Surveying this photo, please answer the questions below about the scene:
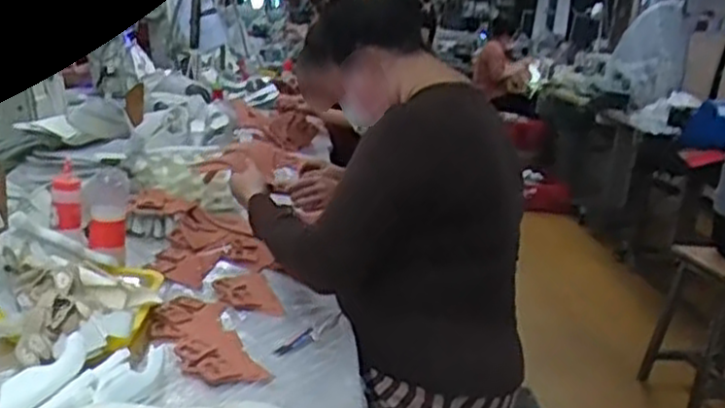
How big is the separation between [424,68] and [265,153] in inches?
13.03

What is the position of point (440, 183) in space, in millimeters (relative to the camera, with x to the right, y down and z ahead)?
(120, -32, 1184)

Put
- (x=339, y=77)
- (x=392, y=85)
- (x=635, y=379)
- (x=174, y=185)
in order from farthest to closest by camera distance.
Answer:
(x=635, y=379) > (x=174, y=185) > (x=339, y=77) > (x=392, y=85)

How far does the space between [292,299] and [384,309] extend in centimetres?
17.7

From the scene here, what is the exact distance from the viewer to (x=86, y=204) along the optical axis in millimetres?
1287

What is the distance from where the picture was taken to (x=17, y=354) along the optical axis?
0.999 m

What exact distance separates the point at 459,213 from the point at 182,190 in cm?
76.3

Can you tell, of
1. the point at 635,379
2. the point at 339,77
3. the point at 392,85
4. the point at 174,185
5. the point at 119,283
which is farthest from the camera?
the point at 635,379

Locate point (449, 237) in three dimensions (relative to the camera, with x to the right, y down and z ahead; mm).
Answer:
(134, 52, 1188)

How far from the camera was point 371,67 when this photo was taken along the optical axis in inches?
49.98

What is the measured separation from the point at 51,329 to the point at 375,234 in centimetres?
48.5

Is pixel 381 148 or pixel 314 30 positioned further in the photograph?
pixel 314 30

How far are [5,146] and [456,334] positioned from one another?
3.471 ft

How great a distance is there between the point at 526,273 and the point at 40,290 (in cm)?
183.3

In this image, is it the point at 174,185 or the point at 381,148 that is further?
the point at 174,185

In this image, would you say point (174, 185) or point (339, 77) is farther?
point (174, 185)

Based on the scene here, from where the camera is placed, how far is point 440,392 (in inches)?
49.18

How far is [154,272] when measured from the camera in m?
1.262

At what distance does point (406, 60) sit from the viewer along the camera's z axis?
127.3 centimetres

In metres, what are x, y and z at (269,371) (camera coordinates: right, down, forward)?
(-0.127, 0.229, 1.053)

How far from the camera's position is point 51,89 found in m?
2.242

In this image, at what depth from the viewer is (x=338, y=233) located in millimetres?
1234

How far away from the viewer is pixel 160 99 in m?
2.358
